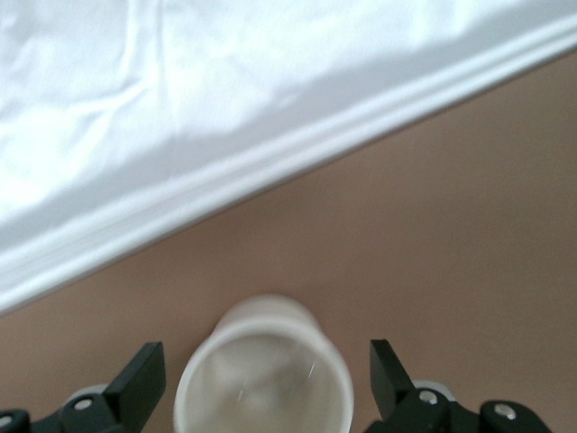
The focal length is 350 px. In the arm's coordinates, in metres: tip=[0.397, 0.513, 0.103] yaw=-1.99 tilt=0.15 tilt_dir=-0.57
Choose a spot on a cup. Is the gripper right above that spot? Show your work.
Cup: at (267, 373)
Spot straight below the gripper: (271, 304)
Error right in the image ≈ -0.005 m
Error up in the image ≈ -0.056 m
Image right, in the arm's axes = (cos(yaw), sin(yaw)) = (cos(-1.99), sin(-1.99)) = (-0.407, -0.913)
Image up, in the arm's axes = (-sin(yaw), cos(yaw)) = (0.913, -0.407)
Move = error right × image right + error up × image up = -0.005 × (-0.407, -0.913) + (-0.056) × (0.913, -0.407) = (-0.049, 0.027) m
New position = tip + move = (0.397, 0.513) + (-0.049, 0.027) = (0.348, 0.540) m
Length of the move = √((-0.049)² + 0.027²) = 0.056 m
Lined up (within 0.02 m)? 0.056 ≥ 0.02, so no
